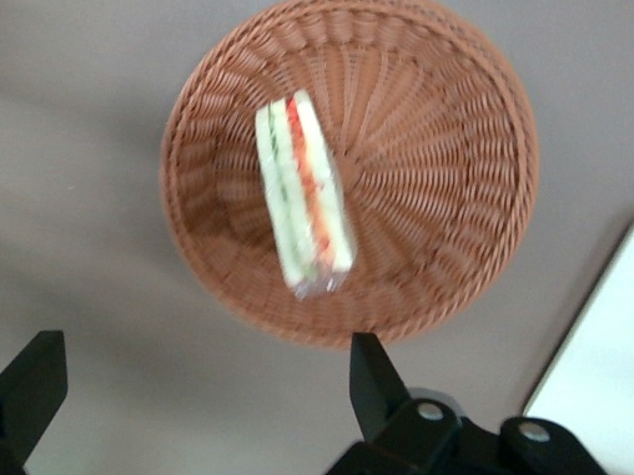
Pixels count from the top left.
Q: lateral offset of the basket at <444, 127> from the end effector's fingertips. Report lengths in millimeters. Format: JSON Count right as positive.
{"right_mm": 178}
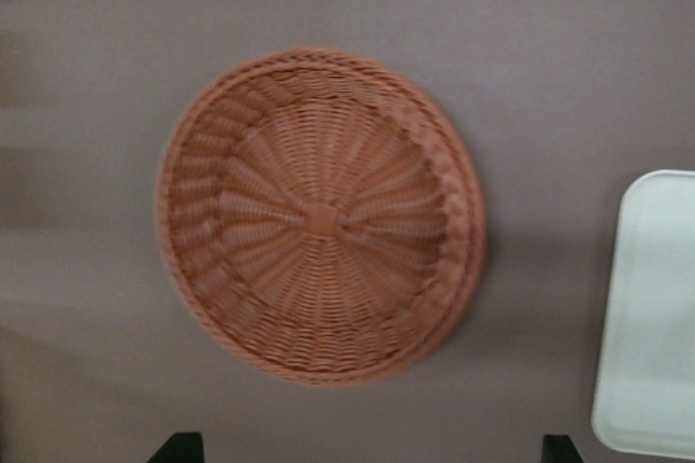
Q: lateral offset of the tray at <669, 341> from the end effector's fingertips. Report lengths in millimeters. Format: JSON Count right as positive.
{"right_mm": 240}
